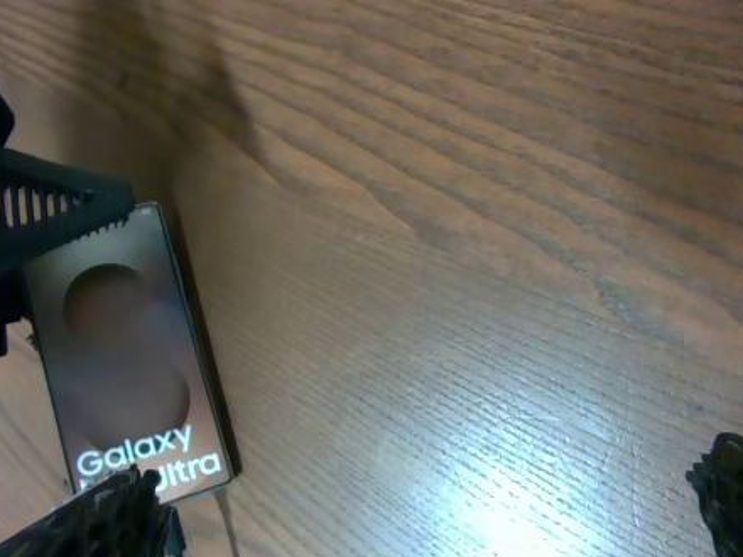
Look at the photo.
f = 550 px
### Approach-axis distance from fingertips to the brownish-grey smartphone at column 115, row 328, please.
About 0.187 metres.

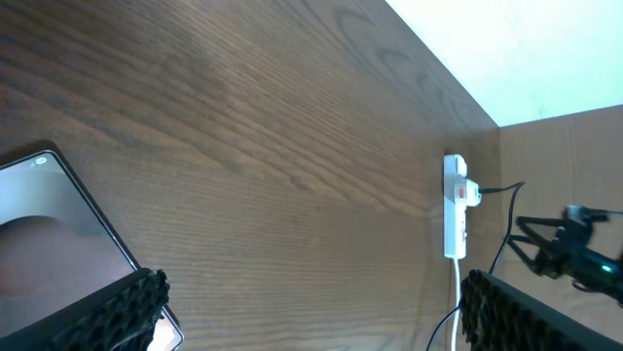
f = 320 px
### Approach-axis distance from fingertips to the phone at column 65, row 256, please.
About 0.078 metres.

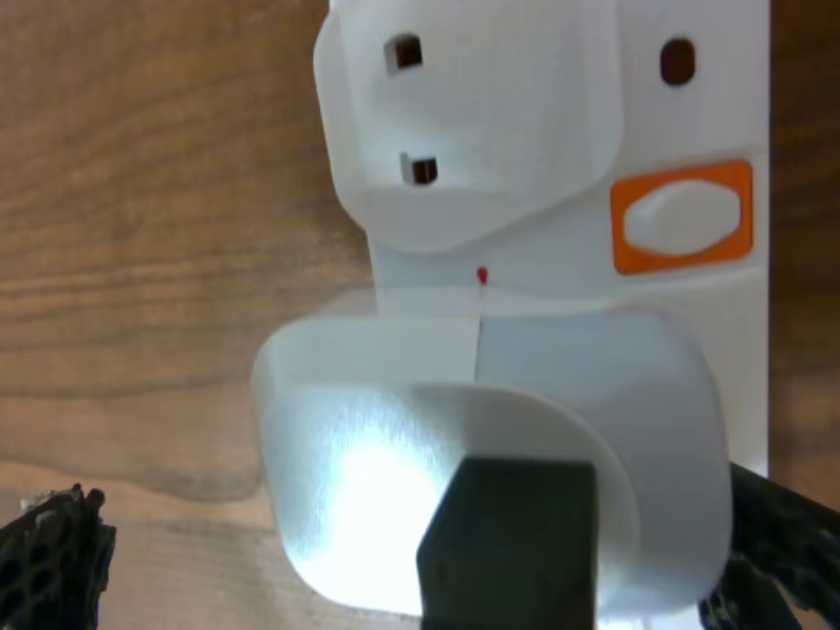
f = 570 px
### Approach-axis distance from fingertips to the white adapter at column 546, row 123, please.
About 0.018 metres.

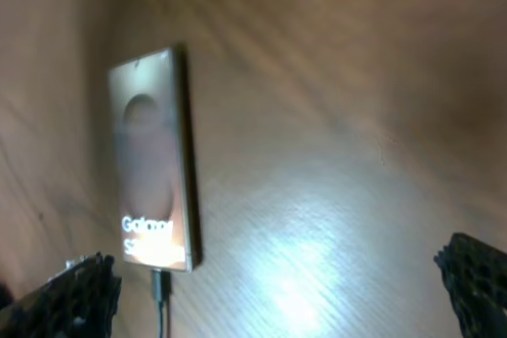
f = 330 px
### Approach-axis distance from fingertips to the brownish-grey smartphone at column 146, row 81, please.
About 0.175 metres.

